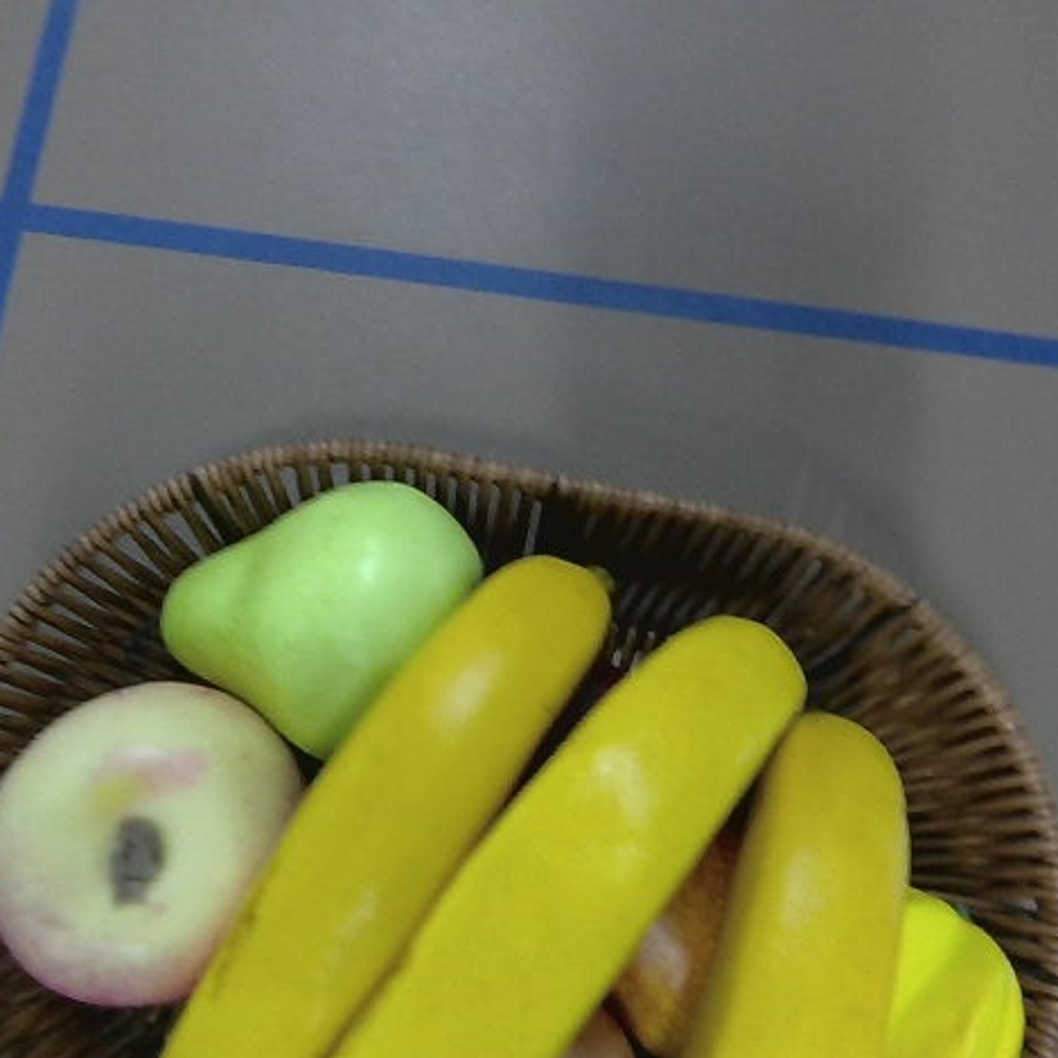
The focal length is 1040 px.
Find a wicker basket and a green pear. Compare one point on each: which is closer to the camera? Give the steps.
Wicker basket: at (887, 664), depth ≈ 29.5 cm
Green pear: at (310, 610), depth ≈ 25.9 cm
Comparison: 25.9 < 29.5
Answer: green pear
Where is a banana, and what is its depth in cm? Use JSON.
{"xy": [395, 810], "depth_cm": 21.4}
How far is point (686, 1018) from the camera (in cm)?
23.5
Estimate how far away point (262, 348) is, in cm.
34.1
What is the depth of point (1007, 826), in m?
0.279
